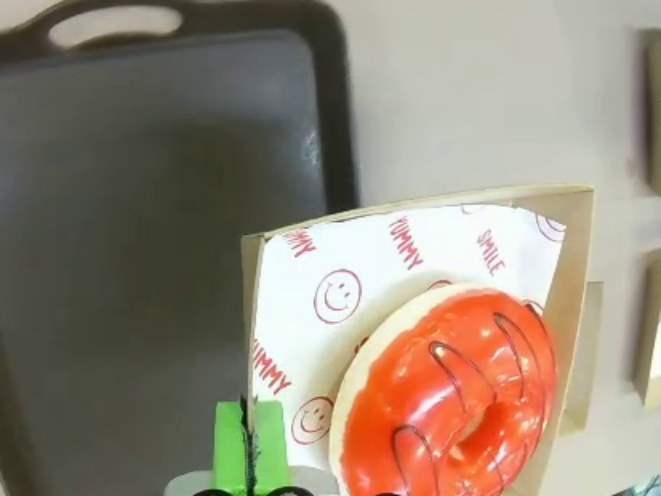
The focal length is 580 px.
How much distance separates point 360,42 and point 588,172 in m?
0.218

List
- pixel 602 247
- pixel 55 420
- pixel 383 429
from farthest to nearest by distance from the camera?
pixel 602 247
pixel 55 420
pixel 383 429

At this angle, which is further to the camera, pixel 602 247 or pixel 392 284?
pixel 602 247

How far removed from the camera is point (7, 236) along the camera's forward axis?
1.145 ft

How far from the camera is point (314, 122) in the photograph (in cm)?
38.4

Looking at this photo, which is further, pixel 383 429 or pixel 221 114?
pixel 221 114

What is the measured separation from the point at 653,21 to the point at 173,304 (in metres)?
0.468

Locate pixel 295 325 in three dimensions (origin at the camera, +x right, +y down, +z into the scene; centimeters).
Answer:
(-0.9, 2.1, 15.7)

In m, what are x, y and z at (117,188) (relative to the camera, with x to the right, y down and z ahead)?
(-0.139, -0.040, 0.362)

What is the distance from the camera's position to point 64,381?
1.257ft

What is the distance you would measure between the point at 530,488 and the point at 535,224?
0.114 meters

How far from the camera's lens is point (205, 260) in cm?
38.8

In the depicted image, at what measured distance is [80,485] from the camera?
1.332ft

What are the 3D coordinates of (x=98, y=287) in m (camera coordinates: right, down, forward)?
(-0.158, 0.027, 0.374)

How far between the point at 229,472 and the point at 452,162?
1.126ft

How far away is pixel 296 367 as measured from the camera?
160mm

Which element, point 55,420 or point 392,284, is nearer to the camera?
point 392,284

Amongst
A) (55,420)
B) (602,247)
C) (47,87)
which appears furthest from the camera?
(602,247)

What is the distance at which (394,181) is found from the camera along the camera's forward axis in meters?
0.411

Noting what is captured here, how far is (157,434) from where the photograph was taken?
41.0 cm

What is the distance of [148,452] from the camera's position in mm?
411

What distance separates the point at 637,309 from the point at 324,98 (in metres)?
0.355

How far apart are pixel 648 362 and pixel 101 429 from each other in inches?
18.93
